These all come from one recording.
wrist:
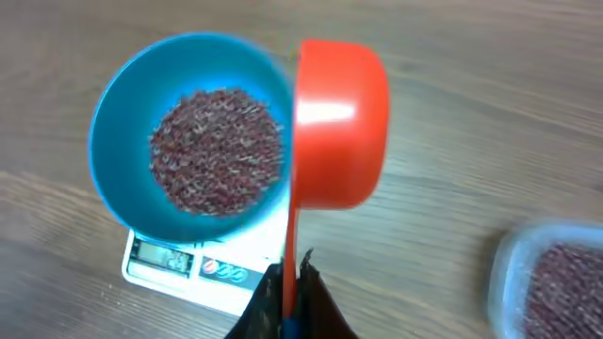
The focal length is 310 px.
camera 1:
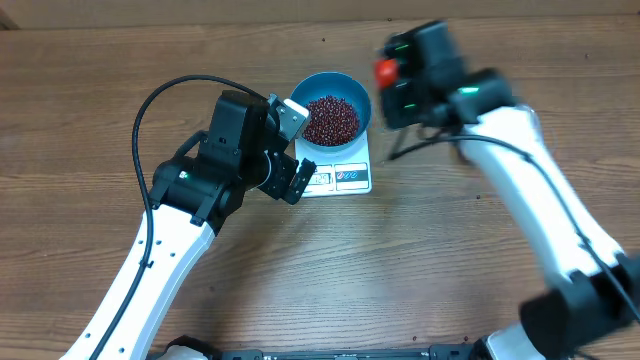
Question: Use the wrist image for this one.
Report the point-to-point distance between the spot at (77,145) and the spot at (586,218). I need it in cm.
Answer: 54.2cm

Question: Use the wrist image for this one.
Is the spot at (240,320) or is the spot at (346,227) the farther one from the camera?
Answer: The spot at (346,227)

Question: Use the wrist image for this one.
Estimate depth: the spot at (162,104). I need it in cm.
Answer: 28.6cm

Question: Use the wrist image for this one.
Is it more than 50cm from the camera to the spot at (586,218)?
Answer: No

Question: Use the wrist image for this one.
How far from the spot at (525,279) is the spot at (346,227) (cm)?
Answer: 15.0cm

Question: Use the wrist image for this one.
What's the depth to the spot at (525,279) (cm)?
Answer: 22.4cm

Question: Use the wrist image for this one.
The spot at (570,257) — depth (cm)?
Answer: 25.8cm

